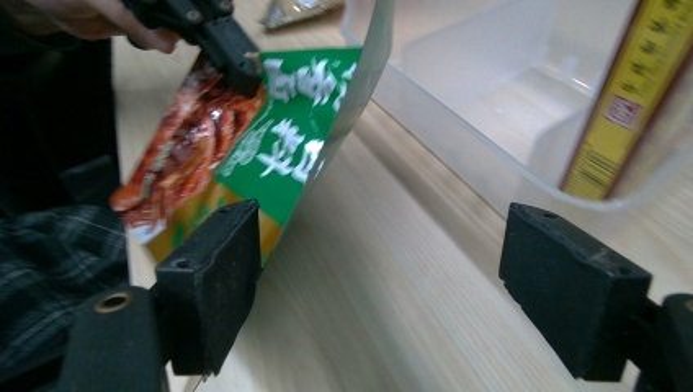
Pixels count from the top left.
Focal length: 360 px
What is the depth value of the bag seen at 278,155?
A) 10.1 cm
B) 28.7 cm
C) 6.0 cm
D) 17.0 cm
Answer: D
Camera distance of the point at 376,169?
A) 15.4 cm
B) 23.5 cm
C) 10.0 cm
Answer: B
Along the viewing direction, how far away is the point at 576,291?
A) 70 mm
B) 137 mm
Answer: A
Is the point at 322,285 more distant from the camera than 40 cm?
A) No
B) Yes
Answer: A
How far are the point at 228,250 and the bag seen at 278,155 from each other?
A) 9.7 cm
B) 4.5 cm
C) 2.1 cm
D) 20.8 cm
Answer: A
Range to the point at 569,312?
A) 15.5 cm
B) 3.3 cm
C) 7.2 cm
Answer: C
